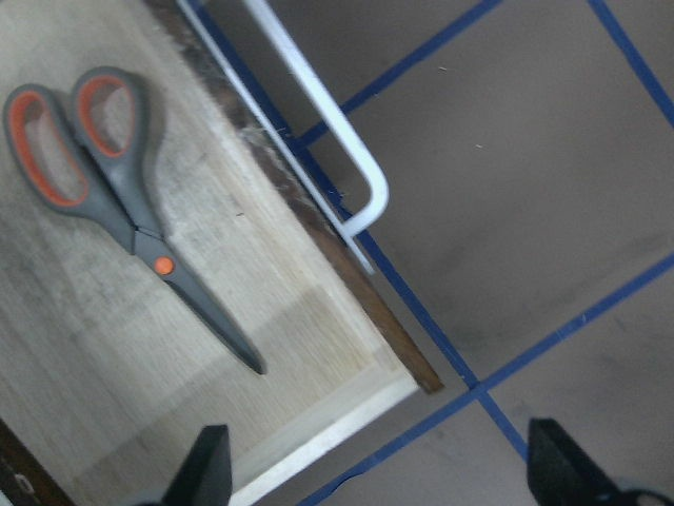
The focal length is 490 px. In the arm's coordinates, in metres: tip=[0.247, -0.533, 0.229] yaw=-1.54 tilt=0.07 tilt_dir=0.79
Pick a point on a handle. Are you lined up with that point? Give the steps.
Handle: pixel (32, 102)
Where the gripper would land: (372, 358)
Offset right in the picture ≈ -0.179 m
Offset up in the picture ≈ 0.138 m
Picture right, in the arm's axes = (cos(yaw), sin(yaw)) = (cos(-1.54), sin(-1.54)) = (0.031, -1.000)
Picture up, in the arm's axes = (-sin(yaw), cos(yaw)) = (1.000, 0.031)
Move = offset right × picture right + offset up × picture up = -0.179 × (0.031, -1.000) + 0.138 × (1.000, 0.031) = (0.132, 0.183) m
Goal = tip + move = (0.247, -0.533) + (0.132, 0.183) = (0.379, -0.350) m
Distance to move = √(0.132² + 0.183²) = 0.226 m
Lined up (within 0.02 m)? 0.226 ≥ 0.02, so no
